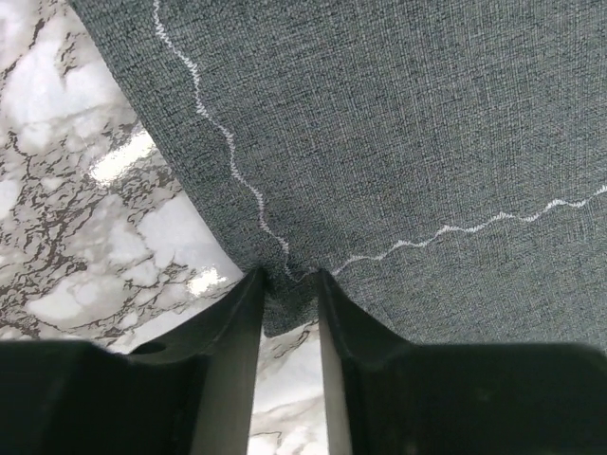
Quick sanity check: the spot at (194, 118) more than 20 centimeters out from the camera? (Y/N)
N

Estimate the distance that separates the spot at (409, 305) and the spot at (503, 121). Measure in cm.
about 8.3 centimeters

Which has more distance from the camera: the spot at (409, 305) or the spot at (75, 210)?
the spot at (409, 305)

